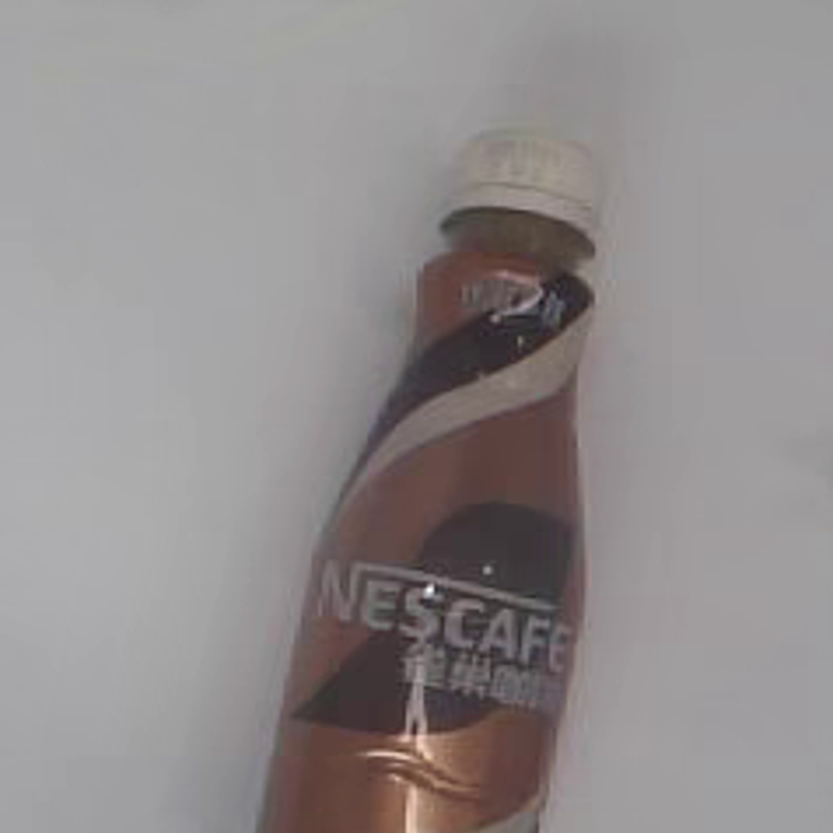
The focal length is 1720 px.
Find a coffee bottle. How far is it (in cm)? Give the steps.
Location: (439, 638)
Edges: (338, 502), (578, 551)
Size in pixels = √((578 − 338)² + (551 − 502)²) = 245 px
Actual size ≈ 5.0 cm
Depth = focal length × actual size ÷ size in pixels = 1720 × 5.0 ÷ 245 = 35.1 cm
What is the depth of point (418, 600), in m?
0.337
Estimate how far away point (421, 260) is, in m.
0.393
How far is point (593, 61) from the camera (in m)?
0.395
